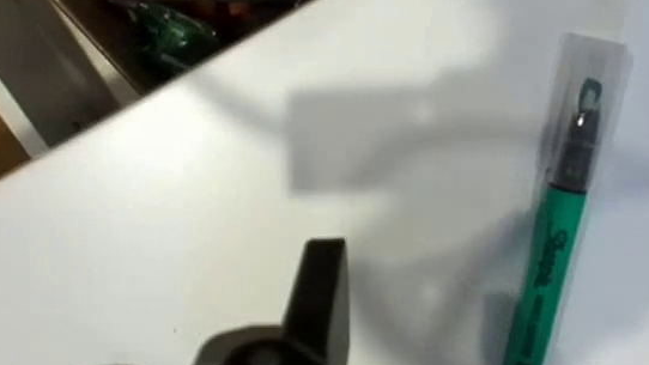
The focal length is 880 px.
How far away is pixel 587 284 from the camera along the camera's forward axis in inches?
9.70

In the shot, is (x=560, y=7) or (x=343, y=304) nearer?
(x=343, y=304)

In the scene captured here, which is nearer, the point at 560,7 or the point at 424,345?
the point at 560,7

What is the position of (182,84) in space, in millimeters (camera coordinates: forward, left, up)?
(231, 36, 25)

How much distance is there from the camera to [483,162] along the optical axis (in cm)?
23.7

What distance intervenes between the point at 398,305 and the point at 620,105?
8.3 cm

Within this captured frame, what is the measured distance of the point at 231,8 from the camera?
1.813ft

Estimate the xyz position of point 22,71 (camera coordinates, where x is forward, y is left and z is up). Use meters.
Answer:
(0.543, 0.177, 0.066)

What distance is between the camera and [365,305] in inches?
9.70

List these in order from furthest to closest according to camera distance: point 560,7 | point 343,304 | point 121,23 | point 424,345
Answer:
point 121,23
point 424,345
point 560,7
point 343,304

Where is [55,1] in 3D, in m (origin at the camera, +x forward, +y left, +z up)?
(0.521, 0.152, 0.104)

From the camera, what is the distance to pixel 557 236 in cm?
23.4

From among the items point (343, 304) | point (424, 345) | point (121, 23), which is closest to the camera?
point (343, 304)

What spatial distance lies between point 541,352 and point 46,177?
0.142m

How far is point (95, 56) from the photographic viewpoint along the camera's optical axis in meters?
0.619

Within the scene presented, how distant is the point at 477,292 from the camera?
0.807 feet

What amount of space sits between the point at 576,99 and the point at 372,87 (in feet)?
0.182

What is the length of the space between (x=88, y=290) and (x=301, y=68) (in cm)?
8.3

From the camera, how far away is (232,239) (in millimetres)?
241

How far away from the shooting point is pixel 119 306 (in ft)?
0.806

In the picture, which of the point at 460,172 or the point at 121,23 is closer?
the point at 460,172

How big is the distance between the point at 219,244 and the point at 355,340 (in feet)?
0.154

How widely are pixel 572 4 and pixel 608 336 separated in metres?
0.098
